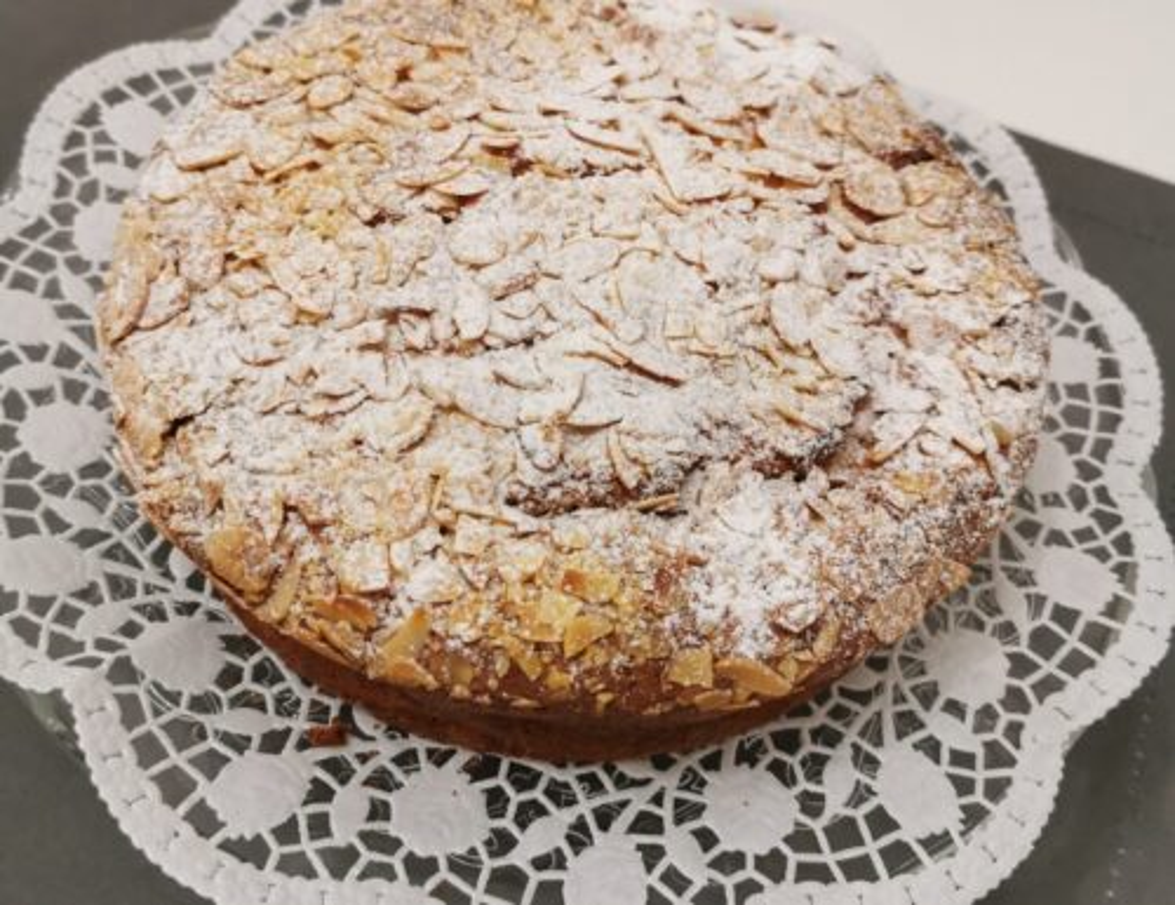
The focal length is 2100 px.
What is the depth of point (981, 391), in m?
0.550
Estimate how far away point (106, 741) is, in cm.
50.6
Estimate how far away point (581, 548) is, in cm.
50.3
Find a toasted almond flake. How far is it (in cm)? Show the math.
Position in the image: (753, 675)
Edges: (715, 664), (790, 689)
Span in pixels = √((790 - 715)² + (689 - 664)²) = 79 px
Physical span ≈ 1.9 cm
Depth = focal length × physical span / span in pixels = 2100 × 1.9 / 79 = 50.5 cm
